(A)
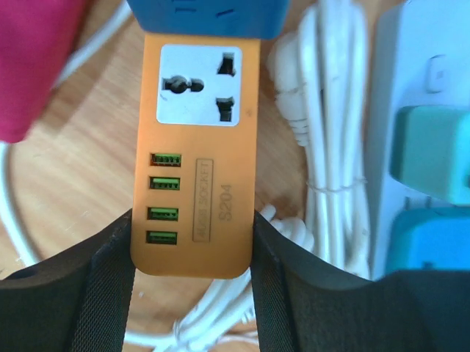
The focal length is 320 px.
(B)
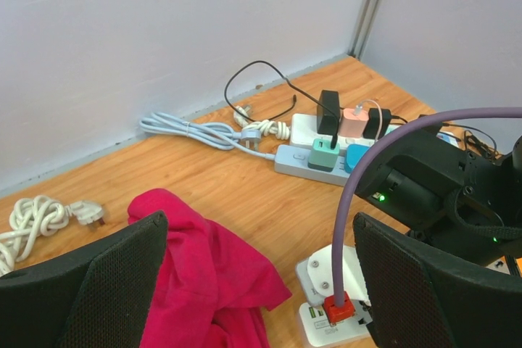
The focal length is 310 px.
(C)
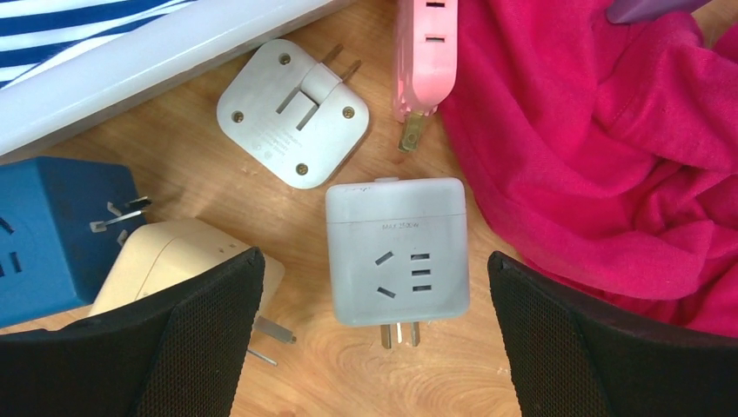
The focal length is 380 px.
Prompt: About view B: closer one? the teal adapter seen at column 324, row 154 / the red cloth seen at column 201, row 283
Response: The red cloth.

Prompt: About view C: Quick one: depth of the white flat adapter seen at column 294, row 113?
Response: 0.183 meters.

